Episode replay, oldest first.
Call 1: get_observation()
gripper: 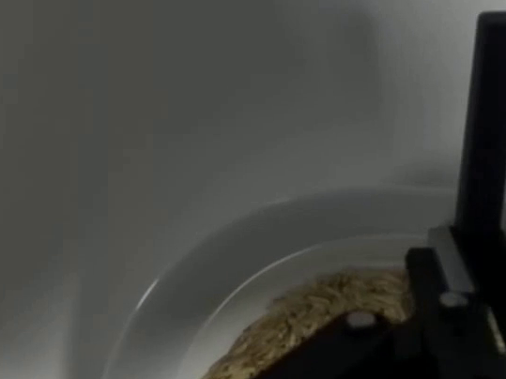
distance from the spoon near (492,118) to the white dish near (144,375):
5.4 in.
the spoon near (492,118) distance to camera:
5.9 in.
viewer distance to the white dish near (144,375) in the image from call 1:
8.8 in.
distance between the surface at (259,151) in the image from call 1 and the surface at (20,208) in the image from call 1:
3.1 in.
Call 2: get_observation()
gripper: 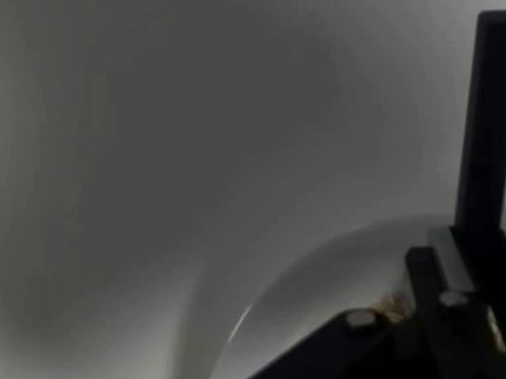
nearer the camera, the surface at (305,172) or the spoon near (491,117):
The spoon near (491,117).
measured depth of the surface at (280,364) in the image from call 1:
4.3 in.
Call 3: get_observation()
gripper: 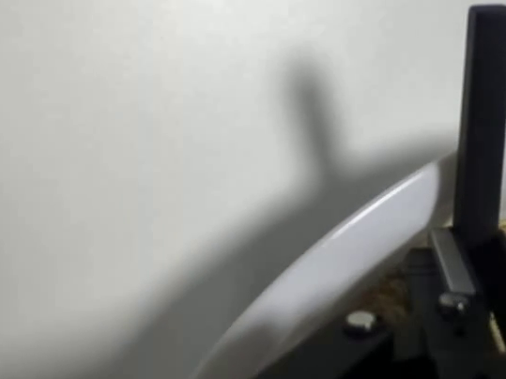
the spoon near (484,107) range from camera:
5.8 in.
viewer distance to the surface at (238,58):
7.1 in.
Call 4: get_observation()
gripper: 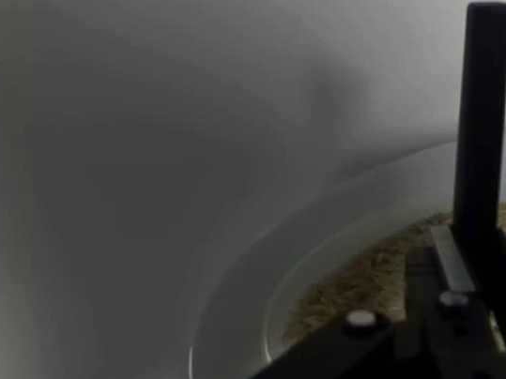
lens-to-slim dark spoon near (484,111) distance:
5.9 in.
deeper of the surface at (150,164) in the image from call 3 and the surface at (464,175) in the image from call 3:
The surface at (150,164) in the image from call 3.
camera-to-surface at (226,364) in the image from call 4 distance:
11.0 in.
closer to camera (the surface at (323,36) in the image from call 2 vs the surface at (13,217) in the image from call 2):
The surface at (323,36) in the image from call 2.
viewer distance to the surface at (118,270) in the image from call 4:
11.4 in.
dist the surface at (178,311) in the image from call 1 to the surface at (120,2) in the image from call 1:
3.7 in.
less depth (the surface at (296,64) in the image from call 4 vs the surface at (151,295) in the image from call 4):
The surface at (296,64) in the image from call 4.
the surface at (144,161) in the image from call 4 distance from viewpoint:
10.8 in.
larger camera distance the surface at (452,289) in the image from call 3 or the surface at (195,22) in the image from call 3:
The surface at (195,22) in the image from call 3.
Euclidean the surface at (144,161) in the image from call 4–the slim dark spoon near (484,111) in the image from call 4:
6.1 in.
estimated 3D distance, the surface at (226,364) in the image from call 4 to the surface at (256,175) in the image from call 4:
3.1 in.
